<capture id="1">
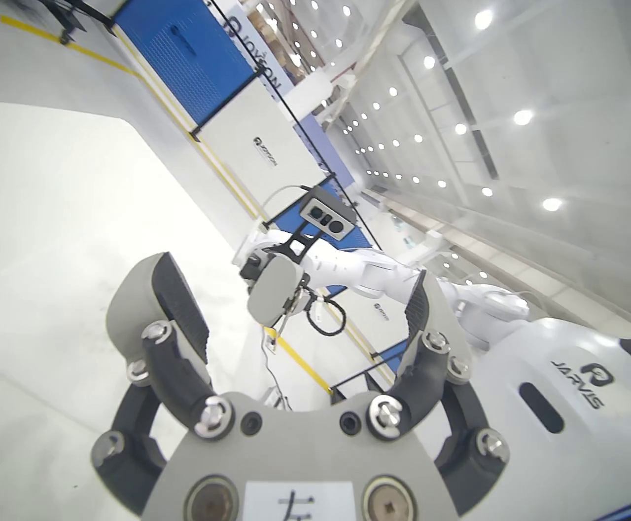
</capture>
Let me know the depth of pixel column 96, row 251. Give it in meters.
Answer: Pixel column 96, row 251 lies at roughly 0.34 meters from the camera.
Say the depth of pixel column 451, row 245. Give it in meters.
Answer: The camera depth at pixel column 451, row 245 is 7.20 meters.
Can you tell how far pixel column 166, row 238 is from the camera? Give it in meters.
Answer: The camera sees pixel column 166, row 238 at a depth of 0.49 meters.
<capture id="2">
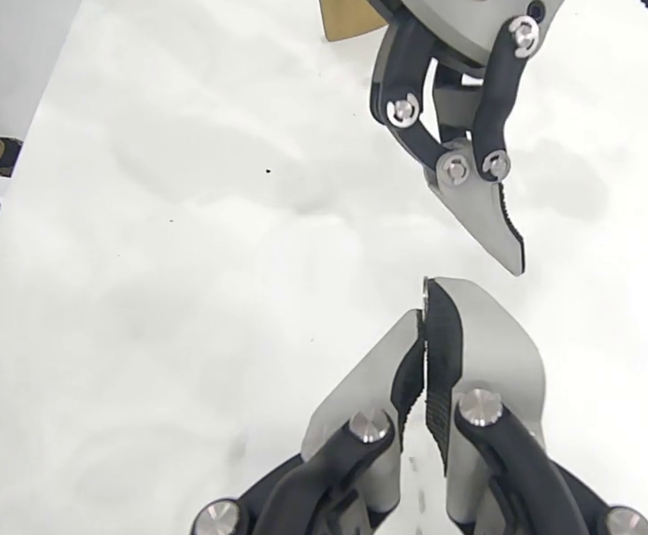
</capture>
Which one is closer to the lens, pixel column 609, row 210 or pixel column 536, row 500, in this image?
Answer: Of pixel column 609, row 210 and pixel column 536, row 500, nearest the camera position is pixel column 536, row 500.
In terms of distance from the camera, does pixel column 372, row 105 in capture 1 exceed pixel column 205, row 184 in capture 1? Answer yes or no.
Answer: yes
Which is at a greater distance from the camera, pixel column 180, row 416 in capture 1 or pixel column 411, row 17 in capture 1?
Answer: Seen from the camera, of pixel column 180, row 416 in capture 1 and pixel column 411, row 17 in capture 1 the further one is pixel column 411, row 17 in capture 1.
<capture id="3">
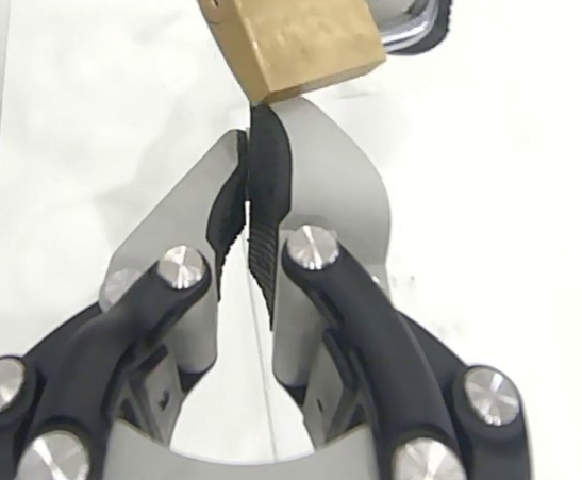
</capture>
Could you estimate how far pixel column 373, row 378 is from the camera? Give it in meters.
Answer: The distance from the camera to pixel column 373, row 378 is 0.08 meters.
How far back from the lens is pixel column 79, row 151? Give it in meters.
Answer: The distance between the lens and pixel column 79, row 151 is 0.29 meters.
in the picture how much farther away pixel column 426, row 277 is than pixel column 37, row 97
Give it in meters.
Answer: Pixel column 426, row 277 sits deeper in the scene than pixel column 37, row 97, by 0.06 meters.
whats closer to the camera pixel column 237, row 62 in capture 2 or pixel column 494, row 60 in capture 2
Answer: Of the two, pixel column 237, row 62 in capture 2 and pixel column 494, row 60 in capture 2, the one nearest the camera is pixel column 494, row 60 in capture 2.
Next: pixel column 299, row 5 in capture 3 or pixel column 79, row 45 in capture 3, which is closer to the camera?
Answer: Pixel column 299, row 5 in capture 3 and pixel column 79, row 45 in capture 3 differ in depth, and the closer of them is pixel column 299, row 5 in capture 3.
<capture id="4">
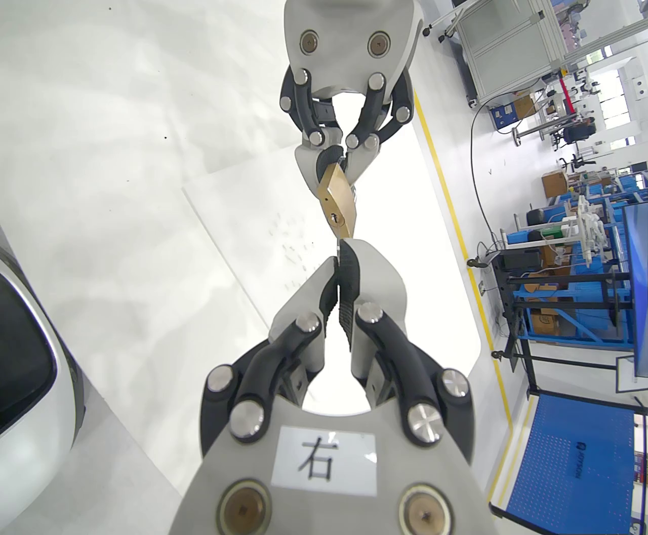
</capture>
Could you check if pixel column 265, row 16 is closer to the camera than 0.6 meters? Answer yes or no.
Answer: yes
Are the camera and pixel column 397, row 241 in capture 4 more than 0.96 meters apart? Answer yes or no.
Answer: no
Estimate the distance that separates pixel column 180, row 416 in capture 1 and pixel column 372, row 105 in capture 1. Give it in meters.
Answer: Straight-line distance, pixel column 180, row 416 in capture 1 to pixel column 372, row 105 in capture 1: 8.70 meters.
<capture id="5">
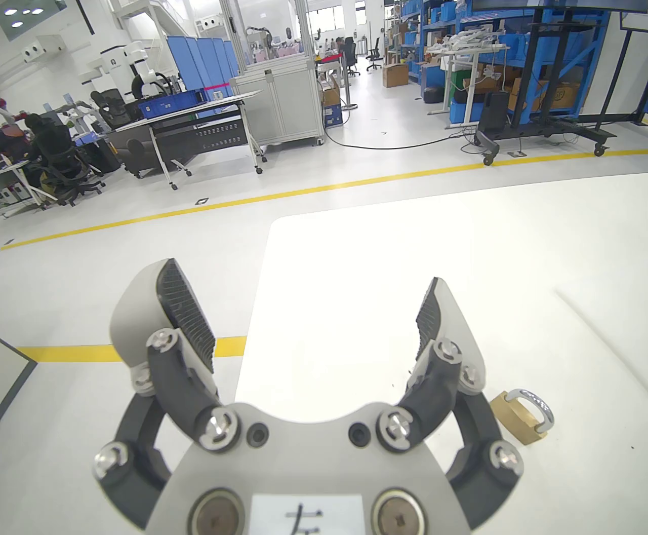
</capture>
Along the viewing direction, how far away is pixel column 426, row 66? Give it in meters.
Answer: The distance from the camera to pixel column 426, row 66 is 3.69 meters.
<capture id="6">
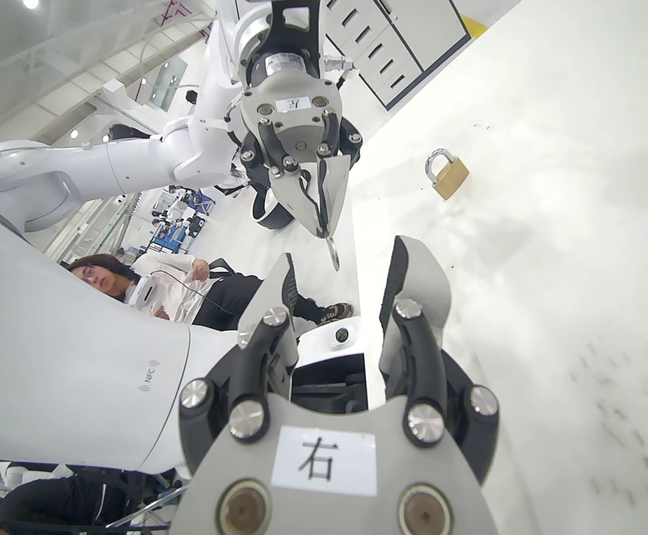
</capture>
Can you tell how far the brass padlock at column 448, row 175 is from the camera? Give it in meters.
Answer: In this image, the depth of the brass padlock at column 448, row 175 is roughly 0.29 meters.
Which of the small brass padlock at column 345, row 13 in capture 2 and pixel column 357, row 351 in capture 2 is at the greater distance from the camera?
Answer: Of the small brass padlock at column 345, row 13 in capture 2 and pixel column 357, row 351 in capture 2, the one with the larger depth is the small brass padlock at column 345, row 13 in capture 2.
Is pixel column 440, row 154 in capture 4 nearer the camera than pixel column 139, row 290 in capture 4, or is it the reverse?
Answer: Between pixel column 440, row 154 in capture 4 and pixel column 139, row 290 in capture 4, the one more in the foreground is pixel column 139, row 290 in capture 4.
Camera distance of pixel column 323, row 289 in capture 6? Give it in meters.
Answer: The camera is separated from pixel column 323, row 289 in capture 6 by 1.65 meters.
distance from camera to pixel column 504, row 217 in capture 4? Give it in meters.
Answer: From where the picture was taken, pixel column 504, row 217 in capture 4 is about 2.93 meters away.
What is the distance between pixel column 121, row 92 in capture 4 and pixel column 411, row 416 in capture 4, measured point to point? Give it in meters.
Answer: Straight-line distance, pixel column 121, row 92 in capture 4 to pixel column 411, row 416 in capture 4: 0.32 meters.
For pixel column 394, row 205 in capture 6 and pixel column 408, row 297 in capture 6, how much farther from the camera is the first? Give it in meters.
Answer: Relative to the camera, pixel column 394, row 205 in capture 6 is deeper than pixel column 408, row 297 in capture 6 by 0.31 meters.
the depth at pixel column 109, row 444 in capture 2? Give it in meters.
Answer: From where the picture was taken, pixel column 109, row 444 in capture 2 is about 0.20 meters away.
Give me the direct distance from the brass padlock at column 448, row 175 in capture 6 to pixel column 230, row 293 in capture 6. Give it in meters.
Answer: A string stretched from the brass padlock at column 448, row 175 in capture 6 to pixel column 230, row 293 in capture 6 would measure 1.11 meters.
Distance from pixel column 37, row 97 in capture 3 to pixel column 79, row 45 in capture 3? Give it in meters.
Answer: The actual distance between pixel column 79, row 45 in capture 3 and pixel column 37, row 97 in capture 3 is close to 0.04 meters.
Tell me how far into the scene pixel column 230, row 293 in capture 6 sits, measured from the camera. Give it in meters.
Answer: From the lens, pixel column 230, row 293 in capture 6 is about 1.18 meters away.
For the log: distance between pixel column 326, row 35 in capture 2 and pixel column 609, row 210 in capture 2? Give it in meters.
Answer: The direct distance between pixel column 326, row 35 in capture 2 and pixel column 609, row 210 in capture 2 works out to 0.19 meters.
